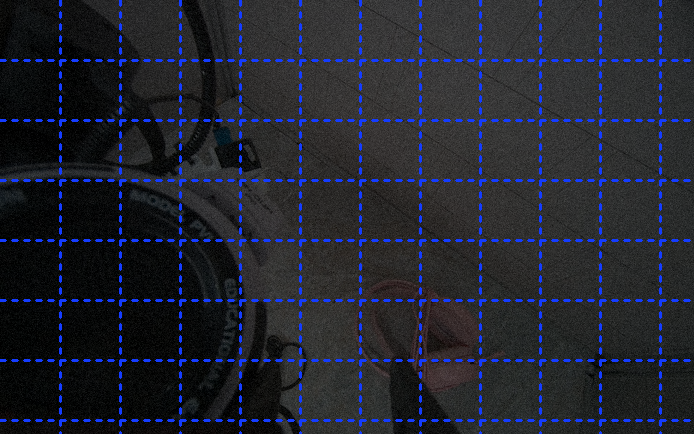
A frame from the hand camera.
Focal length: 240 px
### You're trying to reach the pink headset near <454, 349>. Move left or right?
With the gripper as reference, the pink headset near <454, 349> sits to the right.

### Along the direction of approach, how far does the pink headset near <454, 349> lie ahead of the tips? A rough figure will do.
In the gripper's forward direction, the gap from the tips to the pink headset near <454, 349> measures 9 inches.

